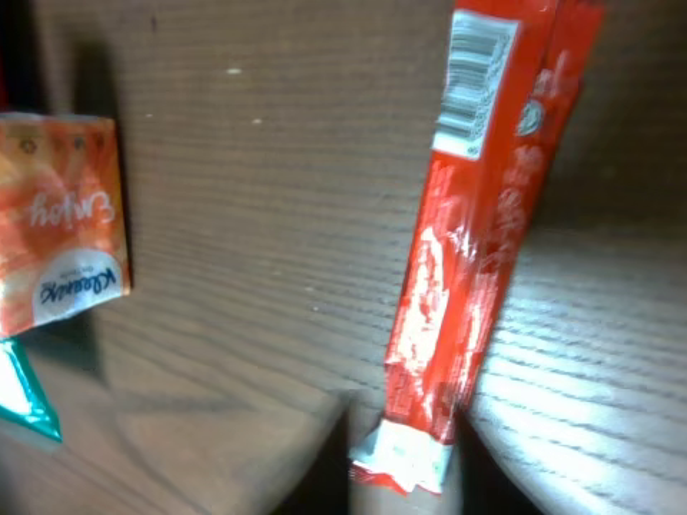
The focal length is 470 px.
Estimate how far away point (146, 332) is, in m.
0.20
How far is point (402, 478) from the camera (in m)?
0.14
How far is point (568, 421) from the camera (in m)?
0.13
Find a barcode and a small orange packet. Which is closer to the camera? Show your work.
Barcode: pixel (483, 36), depth ≈ 10.3 cm
Small orange packet: pixel (30, 180), depth ≈ 15.3 cm
Compare the depths: 10.3 < 15.3
Closer to the camera: barcode
